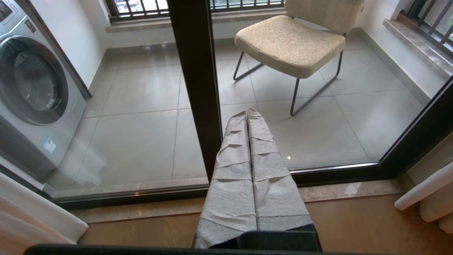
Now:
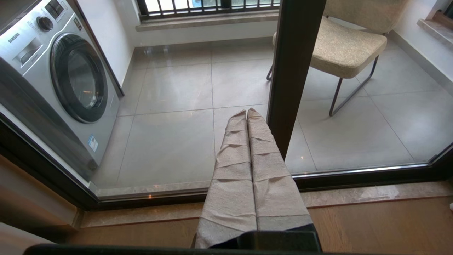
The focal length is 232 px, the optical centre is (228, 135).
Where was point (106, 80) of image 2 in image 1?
[67, 82]
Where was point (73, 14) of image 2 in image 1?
[24, 16]
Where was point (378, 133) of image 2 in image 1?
[336, 133]
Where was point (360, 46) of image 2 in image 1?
[317, 46]
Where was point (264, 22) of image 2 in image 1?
[234, 23]
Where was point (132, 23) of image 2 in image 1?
[101, 25]
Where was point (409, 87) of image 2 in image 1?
[374, 86]
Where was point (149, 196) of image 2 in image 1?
[104, 196]
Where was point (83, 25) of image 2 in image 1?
[38, 27]
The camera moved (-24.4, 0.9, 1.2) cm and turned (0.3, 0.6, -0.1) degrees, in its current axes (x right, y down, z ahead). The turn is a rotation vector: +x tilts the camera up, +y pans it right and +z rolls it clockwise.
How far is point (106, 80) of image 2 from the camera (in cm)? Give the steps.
Same point in image 1: (67, 82)
Lens distortion: small
Without the rotation = (67, 82) rotated by (-0.3, -0.6, 0.1) degrees = (64, 83)
Parallax in x = 64 − 106 = -42 px
Pixels from centre = 64 − 228 = -164 px
Depth = (focal length × move right − pixels from centre × move ahead) ÷ parallax = (232 × (-24.4) − (-164) × 1.2) ÷ (-42) = (-5660.8 − (-196.8)) ÷ (-42) = -5464 ÷ (-42) = 130.1 cm
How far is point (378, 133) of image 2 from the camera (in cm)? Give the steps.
Same point in image 1: (336, 133)
Lens distortion: small
Without the rotation = (336, 133) rotated by (-0.3, -0.6, 0.1) degrees = (333, 134)
Parallax in x = 333 − 378 = -45 px
Pixels from centre = 333 − 228 = 105 px
Depth = (focal length × move right − pixels from centre × move ahead) ÷ parallax = (232 × (-24.4) − 105 × 1.2) ÷ (-45) = (-5660.8 − 126) ÷ (-45) = -5786.8 ÷ (-45) = 128.6 cm
